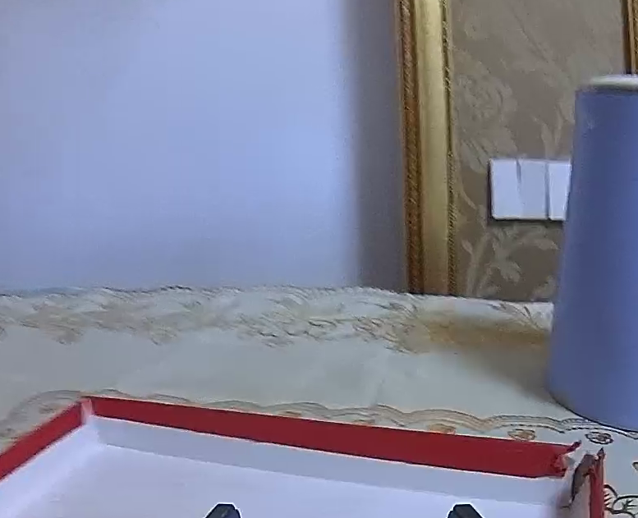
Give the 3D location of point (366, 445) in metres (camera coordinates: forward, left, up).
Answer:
(0.326, -0.026, -0.102)

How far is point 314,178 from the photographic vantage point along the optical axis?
1.042 m

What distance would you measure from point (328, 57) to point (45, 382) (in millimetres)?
710

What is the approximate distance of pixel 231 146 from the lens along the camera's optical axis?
1043 millimetres

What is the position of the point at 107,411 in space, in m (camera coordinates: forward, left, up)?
(0.390, 0.144, -0.099)

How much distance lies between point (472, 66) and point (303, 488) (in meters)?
0.750

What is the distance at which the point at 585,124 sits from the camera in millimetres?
387

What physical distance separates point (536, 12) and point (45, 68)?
85.6cm

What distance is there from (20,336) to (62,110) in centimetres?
55.9

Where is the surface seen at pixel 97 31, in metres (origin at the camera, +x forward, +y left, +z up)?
(1.023, 0.400, 0.429)

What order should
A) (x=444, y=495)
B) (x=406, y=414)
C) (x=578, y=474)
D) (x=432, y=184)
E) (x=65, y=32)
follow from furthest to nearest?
(x=65, y=32)
(x=432, y=184)
(x=406, y=414)
(x=444, y=495)
(x=578, y=474)

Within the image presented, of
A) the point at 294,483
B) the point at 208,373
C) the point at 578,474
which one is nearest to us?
the point at 578,474

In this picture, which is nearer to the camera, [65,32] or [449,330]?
[449,330]

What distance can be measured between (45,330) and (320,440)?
1.542ft

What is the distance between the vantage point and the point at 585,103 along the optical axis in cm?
38.7

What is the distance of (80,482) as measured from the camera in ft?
1.136

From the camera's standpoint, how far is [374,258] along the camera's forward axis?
1056 millimetres

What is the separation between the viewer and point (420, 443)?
0.315 metres

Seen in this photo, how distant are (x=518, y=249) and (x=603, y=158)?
1.903 feet

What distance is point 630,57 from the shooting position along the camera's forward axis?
856mm

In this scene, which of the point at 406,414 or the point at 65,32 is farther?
the point at 65,32

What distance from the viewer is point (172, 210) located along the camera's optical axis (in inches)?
42.27

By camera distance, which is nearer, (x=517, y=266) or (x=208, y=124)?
(x=517, y=266)
